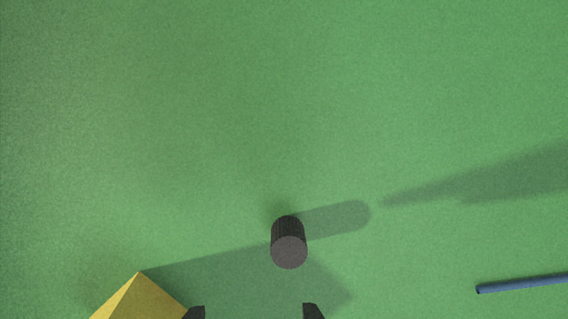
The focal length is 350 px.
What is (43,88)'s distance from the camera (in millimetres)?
145

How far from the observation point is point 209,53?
14.2 centimetres

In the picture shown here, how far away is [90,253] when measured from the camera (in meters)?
0.17

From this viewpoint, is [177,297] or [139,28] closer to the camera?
[139,28]

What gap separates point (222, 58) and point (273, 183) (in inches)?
2.28

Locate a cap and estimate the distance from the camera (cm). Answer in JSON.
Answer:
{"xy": [287, 243], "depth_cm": 14.4}

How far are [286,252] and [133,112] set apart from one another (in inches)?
3.41

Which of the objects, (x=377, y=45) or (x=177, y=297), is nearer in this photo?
(x=377, y=45)

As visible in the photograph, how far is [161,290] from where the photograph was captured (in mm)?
171

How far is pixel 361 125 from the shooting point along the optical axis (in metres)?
0.15

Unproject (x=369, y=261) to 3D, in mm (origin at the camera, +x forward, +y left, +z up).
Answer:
(170, -41, -49)

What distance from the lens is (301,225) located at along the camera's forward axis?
0.16 metres

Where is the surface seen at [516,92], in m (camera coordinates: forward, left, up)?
(0.149, -0.098, 0.028)

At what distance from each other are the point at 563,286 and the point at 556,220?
38mm

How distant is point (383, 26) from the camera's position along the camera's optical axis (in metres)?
0.14

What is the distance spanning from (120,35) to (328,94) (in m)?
0.09

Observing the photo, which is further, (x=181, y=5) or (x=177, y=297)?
(x=177, y=297)

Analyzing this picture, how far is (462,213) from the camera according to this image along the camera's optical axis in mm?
164
